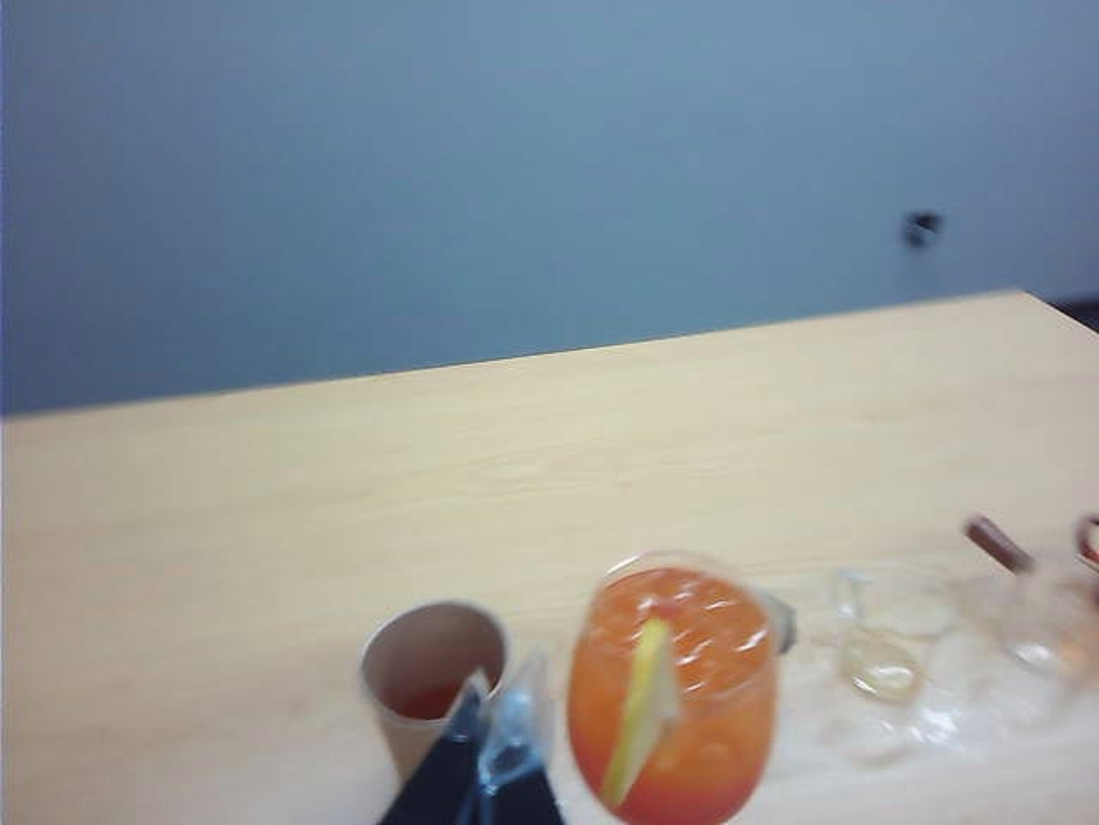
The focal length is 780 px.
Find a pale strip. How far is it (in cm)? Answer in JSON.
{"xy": [646, 714], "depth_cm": 24.1}
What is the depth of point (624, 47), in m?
1.655
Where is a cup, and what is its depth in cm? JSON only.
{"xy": [421, 660], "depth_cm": 42.1}
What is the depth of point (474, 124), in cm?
164.3
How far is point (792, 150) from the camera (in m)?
1.914
